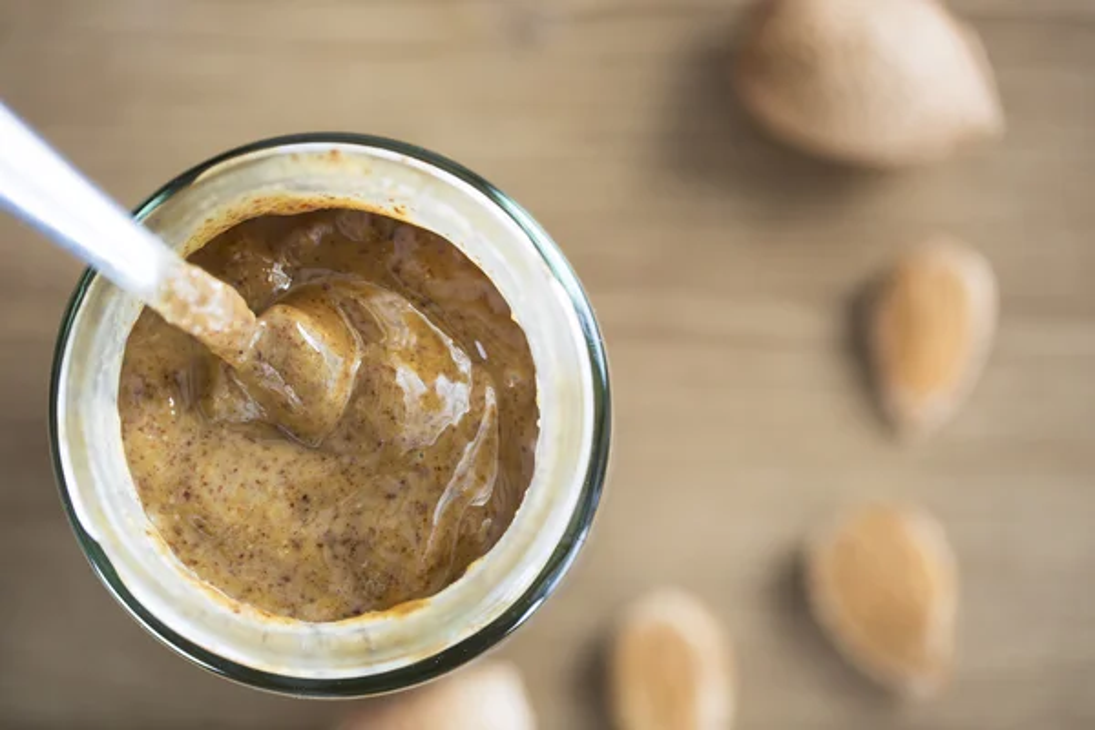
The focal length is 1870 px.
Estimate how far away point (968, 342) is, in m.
0.245
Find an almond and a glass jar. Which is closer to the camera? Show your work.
Almond: pixel (931, 333), depth ≈ 24.3 cm
Glass jar: pixel (411, 623), depth ≈ 19.0 cm
Comparison: 19.0 < 24.3
Closer to the camera: glass jar
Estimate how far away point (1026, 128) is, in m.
0.247
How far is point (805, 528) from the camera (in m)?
0.246
